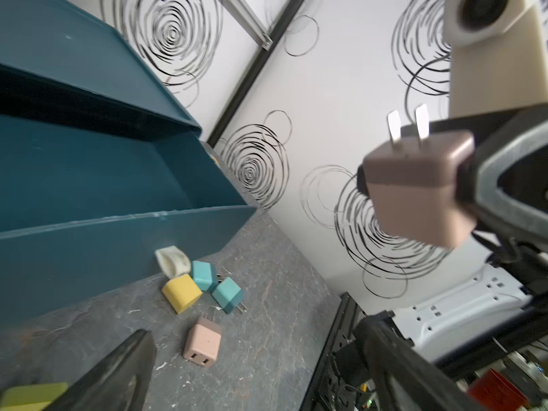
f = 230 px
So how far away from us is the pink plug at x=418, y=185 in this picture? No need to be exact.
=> 11 centimetres
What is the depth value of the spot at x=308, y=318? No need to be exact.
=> 53 centimetres
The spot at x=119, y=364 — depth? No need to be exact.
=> 7 centimetres
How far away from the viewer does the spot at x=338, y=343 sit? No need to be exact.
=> 52 centimetres
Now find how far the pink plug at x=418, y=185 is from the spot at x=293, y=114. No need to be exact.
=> 75 centimetres
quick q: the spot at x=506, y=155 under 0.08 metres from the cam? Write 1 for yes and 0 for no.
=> 0
